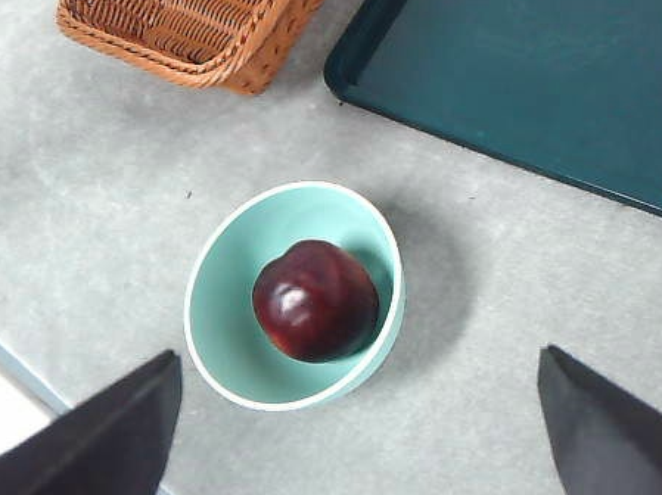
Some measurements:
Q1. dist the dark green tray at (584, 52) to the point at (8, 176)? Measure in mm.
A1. 442 millimeters

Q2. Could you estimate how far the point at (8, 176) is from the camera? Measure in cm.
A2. 54.4 centimeters

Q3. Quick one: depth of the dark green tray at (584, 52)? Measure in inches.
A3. 14.9 inches

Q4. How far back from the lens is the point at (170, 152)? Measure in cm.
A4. 48.6 centimeters

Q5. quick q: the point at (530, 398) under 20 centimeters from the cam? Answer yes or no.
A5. no

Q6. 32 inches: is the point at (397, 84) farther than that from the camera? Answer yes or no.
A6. no

